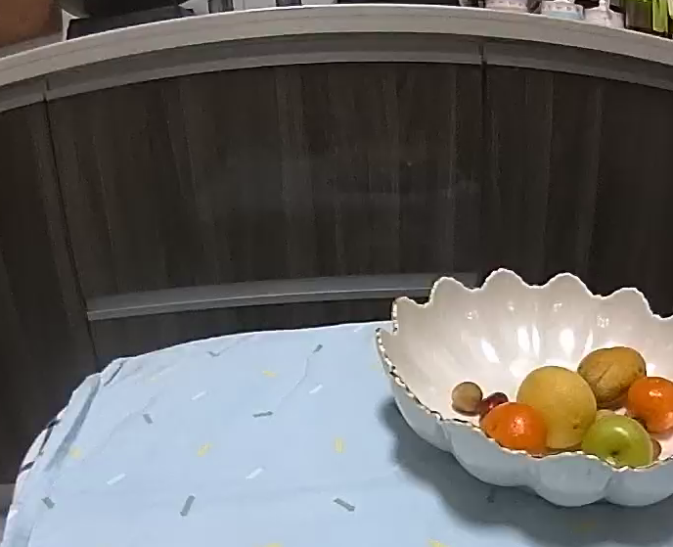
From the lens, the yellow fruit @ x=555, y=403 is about 36.5 cm away.
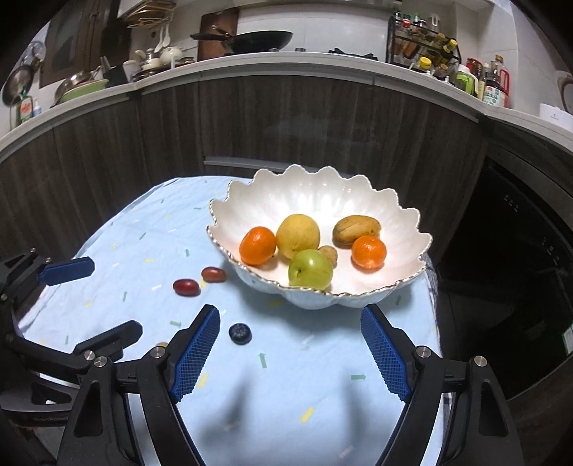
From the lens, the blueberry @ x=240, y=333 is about 19.7 cm away.
